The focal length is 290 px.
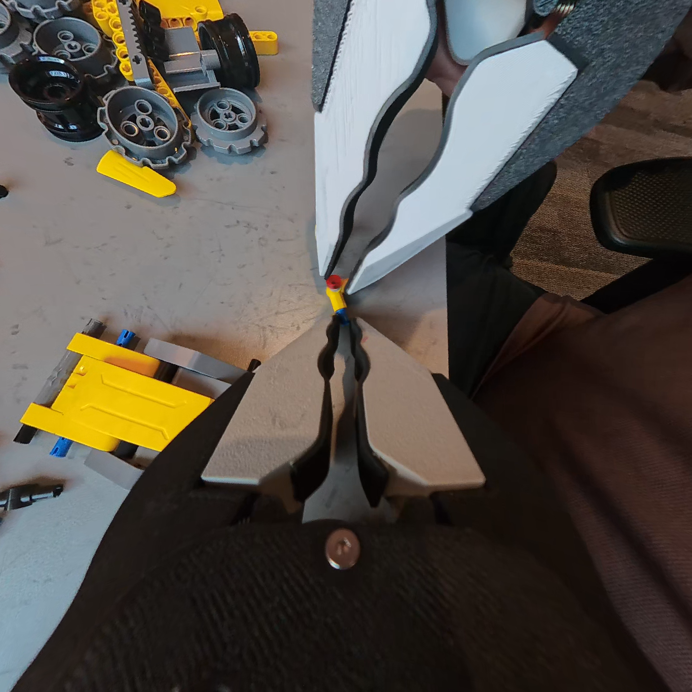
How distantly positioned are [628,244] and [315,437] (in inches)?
10.78

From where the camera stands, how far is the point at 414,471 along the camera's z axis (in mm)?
66

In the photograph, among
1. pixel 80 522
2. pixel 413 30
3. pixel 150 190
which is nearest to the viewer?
pixel 413 30

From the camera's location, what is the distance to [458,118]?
9.1 cm

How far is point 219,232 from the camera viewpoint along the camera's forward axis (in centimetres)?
15.6

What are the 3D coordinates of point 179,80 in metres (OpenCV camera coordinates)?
(-0.098, -0.156, 0.171)

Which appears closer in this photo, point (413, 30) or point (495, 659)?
point (495, 659)

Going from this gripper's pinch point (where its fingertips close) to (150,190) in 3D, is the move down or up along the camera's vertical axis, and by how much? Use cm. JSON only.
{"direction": "up", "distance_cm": 6.5}

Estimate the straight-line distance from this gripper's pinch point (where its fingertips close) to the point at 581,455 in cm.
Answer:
15.0

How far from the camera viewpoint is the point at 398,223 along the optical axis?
114 mm

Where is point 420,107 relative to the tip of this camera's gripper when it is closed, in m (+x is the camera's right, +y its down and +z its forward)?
(0.052, -0.150, 0.049)

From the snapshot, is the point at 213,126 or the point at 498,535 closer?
the point at 498,535

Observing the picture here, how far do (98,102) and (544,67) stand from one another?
0.687ft

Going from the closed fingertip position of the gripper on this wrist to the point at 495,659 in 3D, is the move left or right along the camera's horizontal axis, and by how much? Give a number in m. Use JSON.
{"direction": "right", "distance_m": 0.020}

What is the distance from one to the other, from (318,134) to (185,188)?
95mm

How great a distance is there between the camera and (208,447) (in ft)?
0.235

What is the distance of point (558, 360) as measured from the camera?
207 mm

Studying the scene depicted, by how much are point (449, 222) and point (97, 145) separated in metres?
0.190

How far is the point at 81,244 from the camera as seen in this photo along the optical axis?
14.3 centimetres

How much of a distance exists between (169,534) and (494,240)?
0.817m

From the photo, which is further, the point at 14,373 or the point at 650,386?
the point at 650,386

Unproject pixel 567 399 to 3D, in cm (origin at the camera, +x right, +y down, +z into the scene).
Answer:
(13.9, 3.3, 18.2)

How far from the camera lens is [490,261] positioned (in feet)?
0.985

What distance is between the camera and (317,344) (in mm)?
109

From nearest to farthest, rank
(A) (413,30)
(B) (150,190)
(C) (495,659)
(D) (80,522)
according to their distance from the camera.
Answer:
(C) (495,659) < (A) (413,30) < (D) (80,522) < (B) (150,190)

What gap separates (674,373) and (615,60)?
5.86 inches

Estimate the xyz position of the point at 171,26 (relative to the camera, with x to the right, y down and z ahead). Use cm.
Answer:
(-10.2, -18.6, 16.9)
